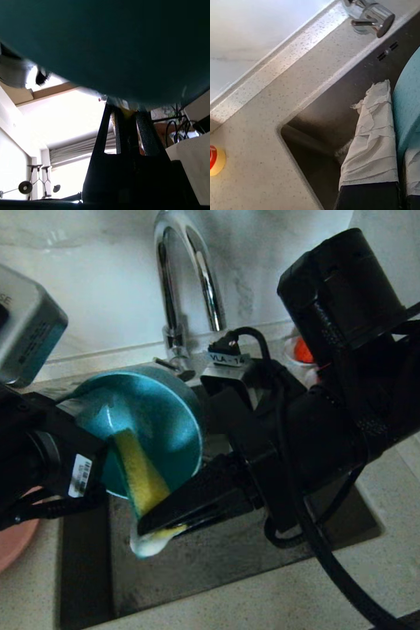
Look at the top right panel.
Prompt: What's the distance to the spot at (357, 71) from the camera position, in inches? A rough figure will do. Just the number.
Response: 20

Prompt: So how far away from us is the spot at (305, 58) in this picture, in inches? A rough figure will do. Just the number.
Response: 21

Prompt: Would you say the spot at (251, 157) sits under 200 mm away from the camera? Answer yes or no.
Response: No

